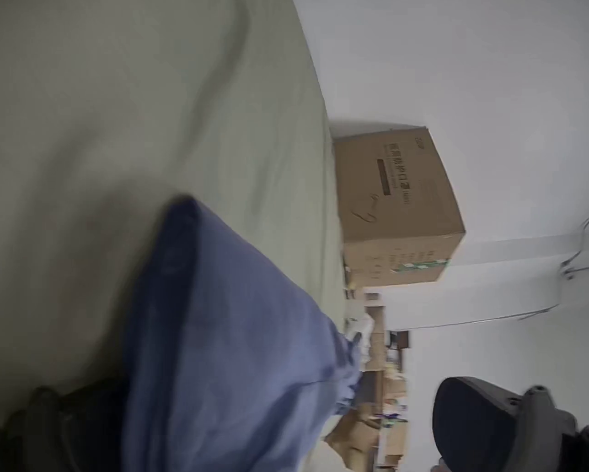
Input: What distance separates the surface at (380, 79) from the camera?
Output: 94.9 centimeters
Input: what is distance of the surface at (387, 293) to the camera
Output: 306.3 centimeters
Input: Quick one: depth of the surface at (350, 62)?
Output: 89.0 centimeters
Input: The surface at (407, 133) — depth?
Output: 116.3 centimeters
Input: I want the one farther from the camera, the surface at (496, 316) or the surface at (346, 210).
Output: the surface at (496, 316)
Input: dist the surface at (346, 210) to the surface at (407, 133)?
Output: 55.7 centimeters
Input: Now find how far the surface at (380, 79) is from the surface at (447, 154).
Output: 62.9 centimeters
Input: depth from camera for the surface at (447, 154)
Output: 128.0 centimeters
